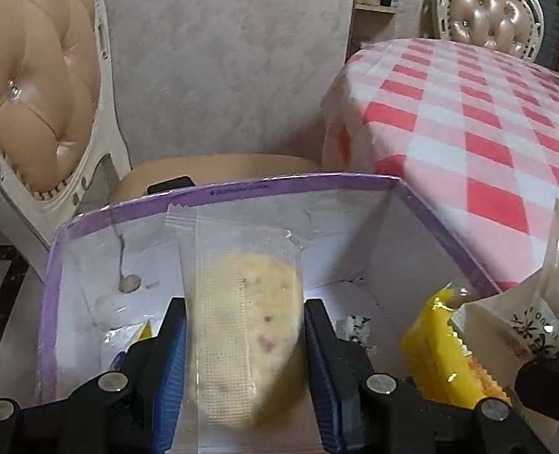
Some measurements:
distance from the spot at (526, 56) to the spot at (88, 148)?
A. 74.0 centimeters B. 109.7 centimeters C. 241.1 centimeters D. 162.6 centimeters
D.
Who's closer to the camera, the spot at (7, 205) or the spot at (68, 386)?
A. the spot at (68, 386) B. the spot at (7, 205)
A.
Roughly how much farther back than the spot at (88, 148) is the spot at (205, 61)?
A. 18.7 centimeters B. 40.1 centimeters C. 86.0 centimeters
B.
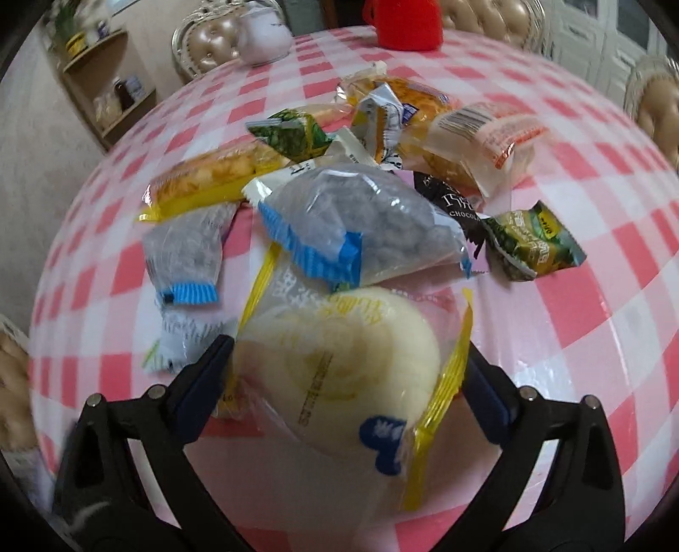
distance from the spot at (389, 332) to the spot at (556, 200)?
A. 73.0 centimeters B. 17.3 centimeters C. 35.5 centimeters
B.
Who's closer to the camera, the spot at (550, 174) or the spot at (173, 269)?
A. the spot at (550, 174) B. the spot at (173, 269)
B.
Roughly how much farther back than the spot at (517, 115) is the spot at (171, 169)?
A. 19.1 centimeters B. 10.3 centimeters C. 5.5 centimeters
C.
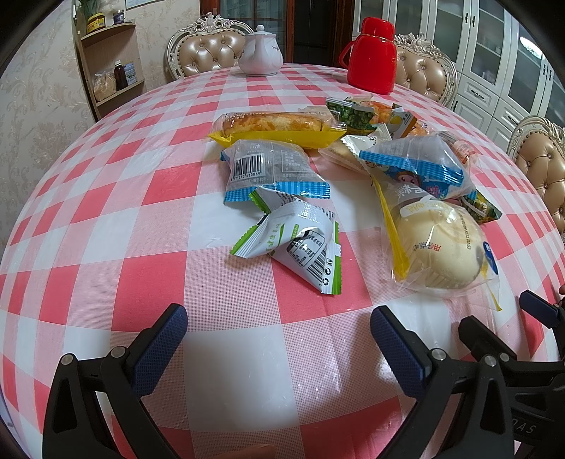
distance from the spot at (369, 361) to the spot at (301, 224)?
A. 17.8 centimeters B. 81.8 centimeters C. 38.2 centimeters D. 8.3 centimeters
D.
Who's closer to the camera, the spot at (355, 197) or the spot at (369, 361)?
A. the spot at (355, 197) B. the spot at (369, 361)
B.
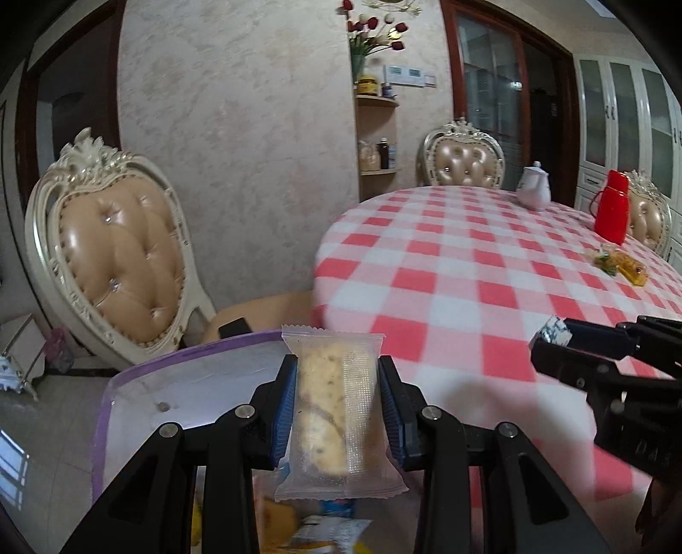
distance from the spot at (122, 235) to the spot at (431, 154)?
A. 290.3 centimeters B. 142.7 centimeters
B.
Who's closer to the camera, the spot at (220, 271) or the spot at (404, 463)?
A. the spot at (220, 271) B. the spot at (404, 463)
B.
